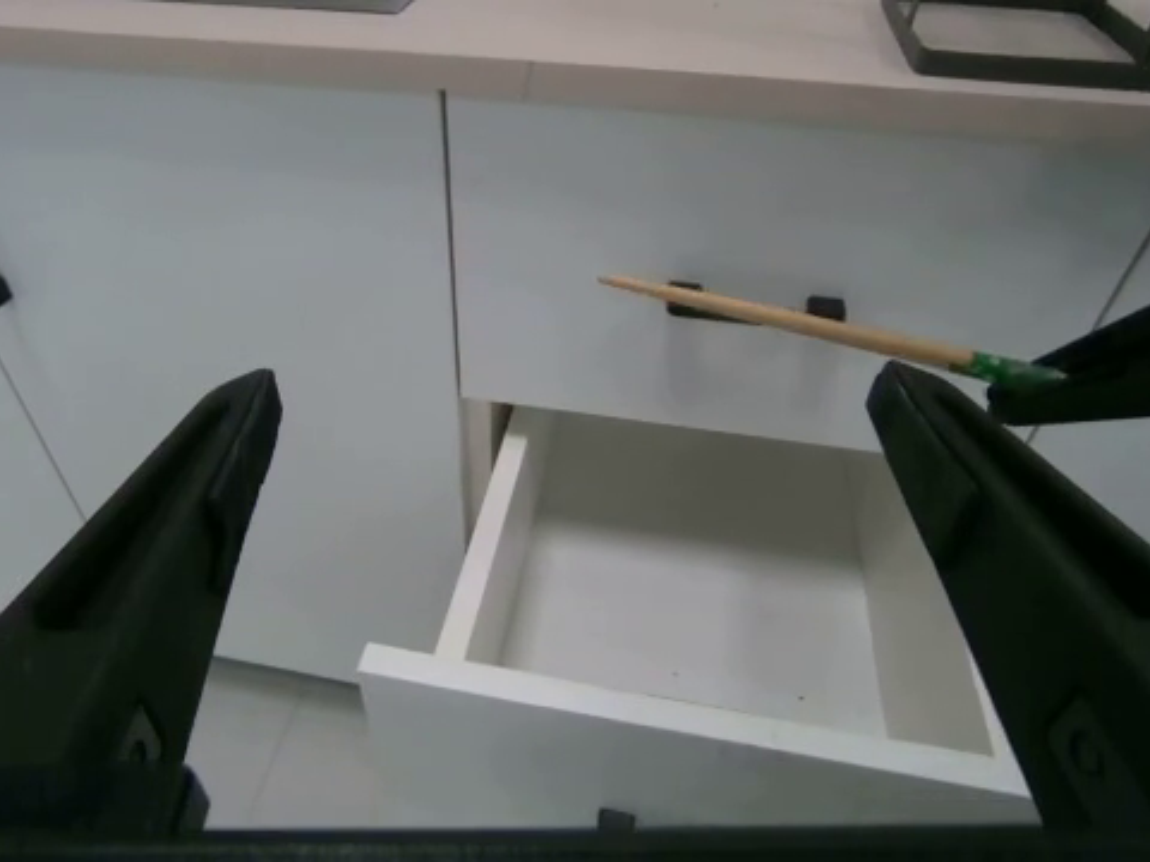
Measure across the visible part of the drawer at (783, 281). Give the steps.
True size ~ 37.6 cm
Opposite edges: (456, 262), (1104, 301)
Apparent size = sqrt((1104 - 456)**2 + (301 - 262)**2) = 649 px
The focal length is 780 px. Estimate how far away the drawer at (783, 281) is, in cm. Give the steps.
Distance from the camera = focal length * true size / apparent size = 780 * 37.6 / 649 = 45.2 cm
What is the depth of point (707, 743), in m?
0.391
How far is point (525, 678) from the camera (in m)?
0.410
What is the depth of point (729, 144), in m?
0.415
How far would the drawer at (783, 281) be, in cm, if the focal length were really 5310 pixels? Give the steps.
Distance from the camera = focal length * true size / apparent size = 5310 * 37.6 / 649 = 307.6 cm
